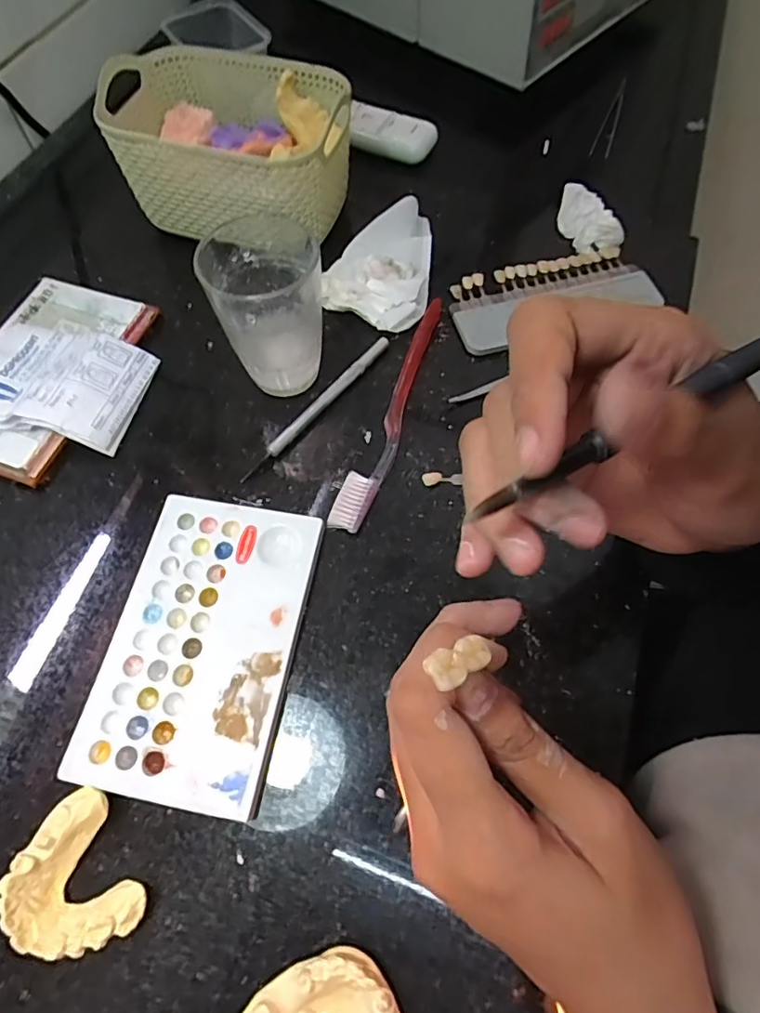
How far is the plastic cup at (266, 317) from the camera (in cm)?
34.0
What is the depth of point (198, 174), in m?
0.378
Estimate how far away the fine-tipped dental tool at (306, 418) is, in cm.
35.7
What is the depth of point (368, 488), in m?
0.347
